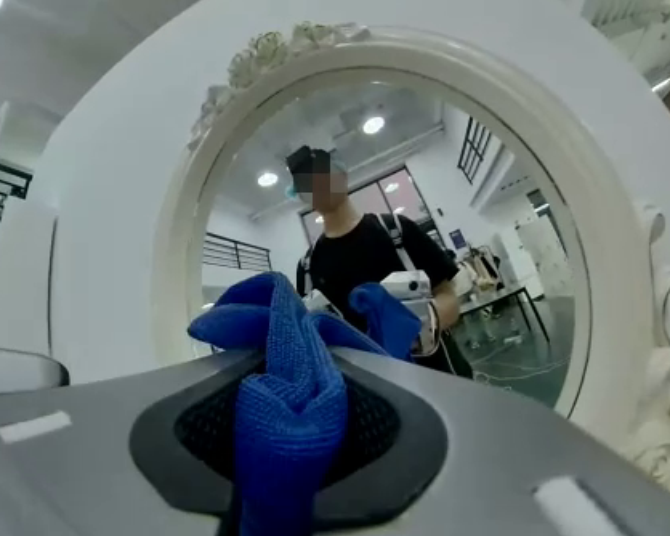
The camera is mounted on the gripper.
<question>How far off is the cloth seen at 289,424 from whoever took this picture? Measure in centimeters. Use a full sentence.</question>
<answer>The estimated depth of the cloth seen at 289,424 from the camera is 6.9 cm.</answer>
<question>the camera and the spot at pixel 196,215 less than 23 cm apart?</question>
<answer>nope</answer>
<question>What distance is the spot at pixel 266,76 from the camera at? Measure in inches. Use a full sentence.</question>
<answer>The distance between the lens and the spot at pixel 266,76 is 10.3 in.</answer>
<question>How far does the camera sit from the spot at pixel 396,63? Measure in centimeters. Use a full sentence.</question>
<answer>In camera coordinates, the spot at pixel 396,63 has a depth of 22.2 cm.</answer>
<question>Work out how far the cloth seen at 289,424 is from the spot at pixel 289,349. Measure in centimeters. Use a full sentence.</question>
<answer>The real-world distance between the cloth seen at 289,424 and the spot at pixel 289,349 is approximately 2.8 cm.</answer>
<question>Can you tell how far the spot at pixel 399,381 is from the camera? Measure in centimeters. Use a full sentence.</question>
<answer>The spot at pixel 399,381 appears at a camera distance of 7.9 cm.</answer>
